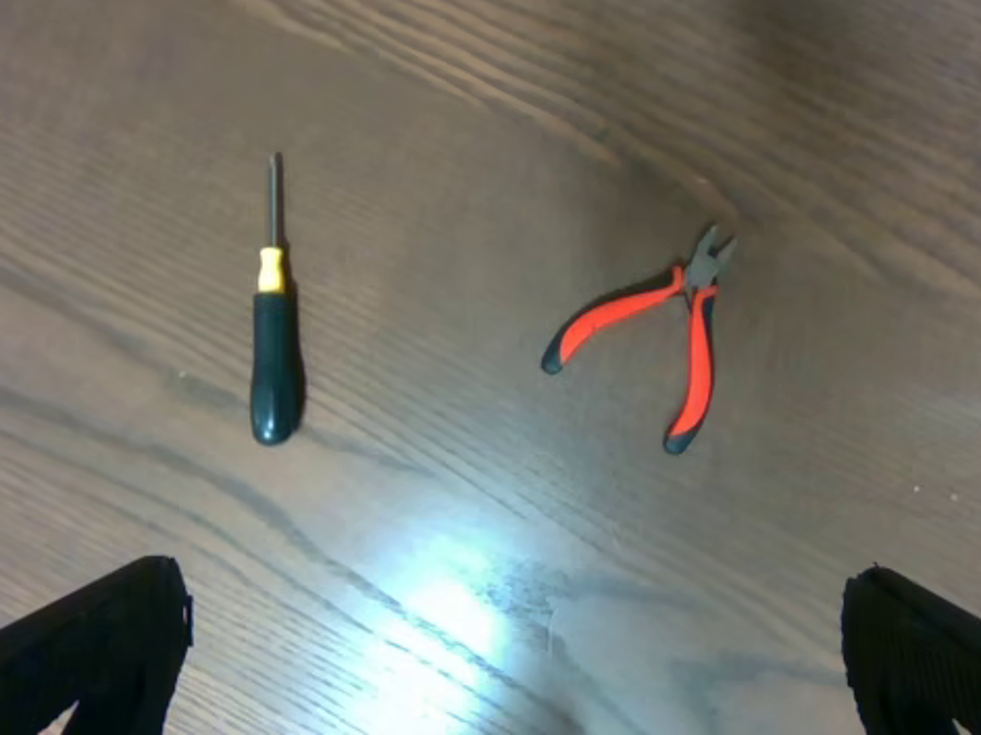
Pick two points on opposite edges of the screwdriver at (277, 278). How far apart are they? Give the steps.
Physical size ≈ 15.1 cm
Endpoints: (277, 155), (277, 442)
Size in the image = 442 - 155 = 287 px
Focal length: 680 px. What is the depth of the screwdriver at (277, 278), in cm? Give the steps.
Distance from the camera = focal length × physical size / size in the image = 680 × 15.1 / 287 = 35.8 cm
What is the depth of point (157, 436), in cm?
35.9
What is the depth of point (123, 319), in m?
0.363
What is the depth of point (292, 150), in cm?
35.7
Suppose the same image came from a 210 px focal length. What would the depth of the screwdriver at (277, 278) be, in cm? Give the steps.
Distance from the camera = focal length × physical size / size in the image = 210 × 15.1 / 287 = 11.0 cm
